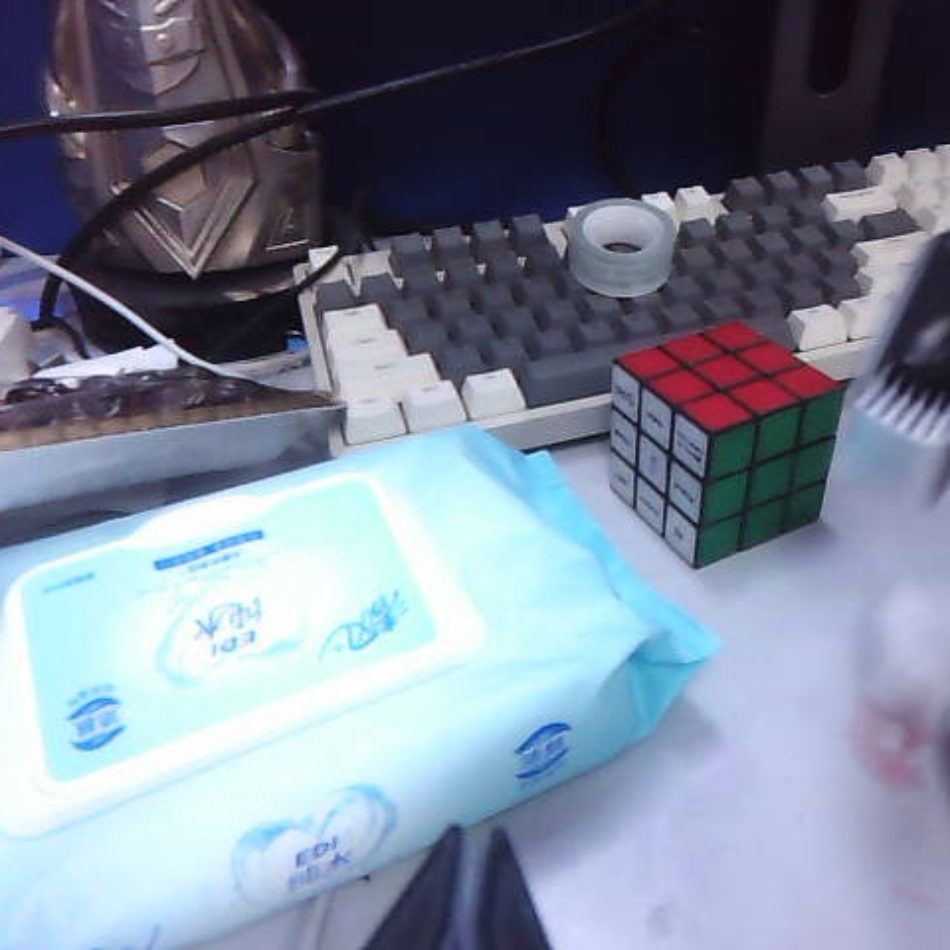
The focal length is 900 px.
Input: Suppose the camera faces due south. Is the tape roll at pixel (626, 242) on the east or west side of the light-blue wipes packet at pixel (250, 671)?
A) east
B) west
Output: B
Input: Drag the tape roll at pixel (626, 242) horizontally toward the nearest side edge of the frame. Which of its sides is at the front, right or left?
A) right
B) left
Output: A
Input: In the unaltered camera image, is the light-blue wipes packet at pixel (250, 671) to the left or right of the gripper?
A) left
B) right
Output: A
